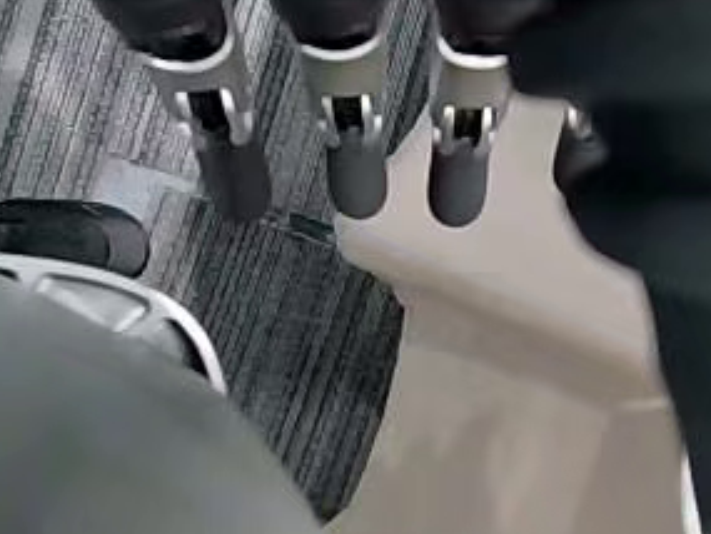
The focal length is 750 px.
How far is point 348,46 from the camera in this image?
5.90 inches

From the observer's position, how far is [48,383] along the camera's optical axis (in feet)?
0.345

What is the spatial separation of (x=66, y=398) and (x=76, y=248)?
396 mm

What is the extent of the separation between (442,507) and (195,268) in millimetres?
292

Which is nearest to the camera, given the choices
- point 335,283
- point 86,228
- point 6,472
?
point 6,472

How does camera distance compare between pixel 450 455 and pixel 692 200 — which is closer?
pixel 692 200

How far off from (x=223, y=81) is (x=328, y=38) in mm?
23

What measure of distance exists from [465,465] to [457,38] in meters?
0.295

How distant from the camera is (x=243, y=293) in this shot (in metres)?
0.611

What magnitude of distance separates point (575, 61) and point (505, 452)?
334mm

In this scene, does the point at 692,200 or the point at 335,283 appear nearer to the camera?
the point at 692,200

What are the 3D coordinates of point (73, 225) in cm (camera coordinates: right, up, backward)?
(-17.7, 2.6, -48.3)

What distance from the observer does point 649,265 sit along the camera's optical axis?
0.207 feet

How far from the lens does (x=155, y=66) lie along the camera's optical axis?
0.425ft

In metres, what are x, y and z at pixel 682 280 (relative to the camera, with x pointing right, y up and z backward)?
(0.027, -0.001, -0.061)

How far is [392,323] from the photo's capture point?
2.130ft

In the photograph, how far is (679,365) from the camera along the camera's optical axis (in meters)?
0.069

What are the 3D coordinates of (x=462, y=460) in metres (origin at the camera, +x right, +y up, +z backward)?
(0.057, -0.102, -0.397)

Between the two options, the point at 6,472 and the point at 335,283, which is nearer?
the point at 6,472

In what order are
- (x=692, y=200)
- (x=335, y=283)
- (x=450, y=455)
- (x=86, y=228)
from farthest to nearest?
(x=335, y=283) > (x=86, y=228) > (x=450, y=455) > (x=692, y=200)

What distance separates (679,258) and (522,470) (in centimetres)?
31.8

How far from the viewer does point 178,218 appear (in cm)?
59.1

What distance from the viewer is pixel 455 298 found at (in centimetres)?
38.2
